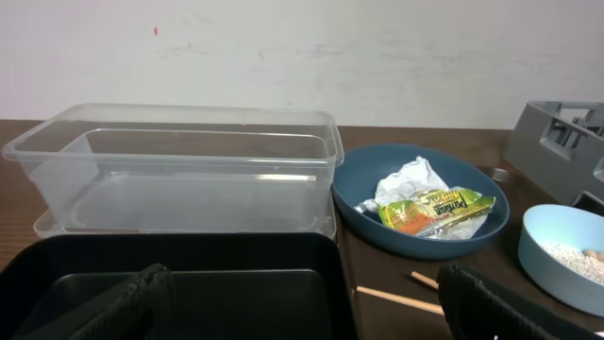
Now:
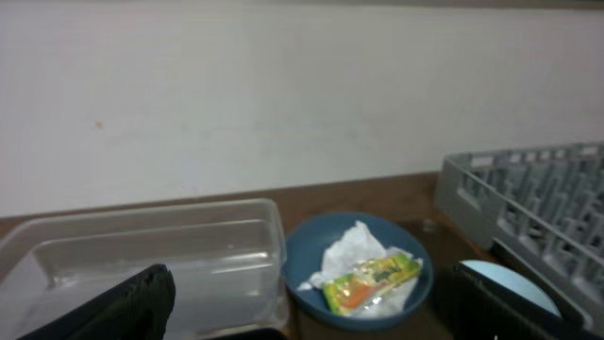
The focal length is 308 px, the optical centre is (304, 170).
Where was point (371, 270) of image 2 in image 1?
[432, 201]
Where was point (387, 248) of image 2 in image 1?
[450, 187]
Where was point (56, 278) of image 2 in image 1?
[106, 170]
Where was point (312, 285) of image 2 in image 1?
[365, 208]
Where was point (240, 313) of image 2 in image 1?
[283, 223]
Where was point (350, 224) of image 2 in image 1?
[411, 158]
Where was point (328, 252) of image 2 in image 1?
[383, 183]
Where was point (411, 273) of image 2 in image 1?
[481, 208]
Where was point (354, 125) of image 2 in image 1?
[422, 61]
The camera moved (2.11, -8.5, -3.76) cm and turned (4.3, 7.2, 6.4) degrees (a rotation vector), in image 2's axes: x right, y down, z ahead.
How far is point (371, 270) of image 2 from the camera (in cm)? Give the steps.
Same point in image 1: (432, 201)
Lens distortion: small
With the camera's turn undone = (432, 201) rotated by (-4.3, -7.2, -6.4) degrees = (393, 211)
Disparity in y = 211 − 270 = -59 px
Pixels from centre = 211 − 170 = 41 px
Depth = (focal length × move down − pixels from centre × move ahead) ÷ disparity = (308 × (-8.5) − 41 × (-3.76)) ÷ (-59) = (-2618 − (-154.16)) ÷ (-59) = -2463.84 ÷ (-59) = 41.8 cm
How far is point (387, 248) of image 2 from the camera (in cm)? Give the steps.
Same point in image 1: (450, 187)
Lens distortion: small
With the camera's turn undone = (450, 187) rotated by (-4.3, -7.2, -6.4) degrees = (408, 195)
Disparity in y = 195 − 248 = -53 px
Pixels from centre = 195 − 170 = 25 px
Depth = (focal length × move down − pixels from centre × move ahead) ÷ disparity = (308 × (-8.5) − 25 × (-3.76)) ÷ (-53) = (-2618 − (-94)) ÷ (-53) = -2524 ÷ (-53) = 47.6 cm
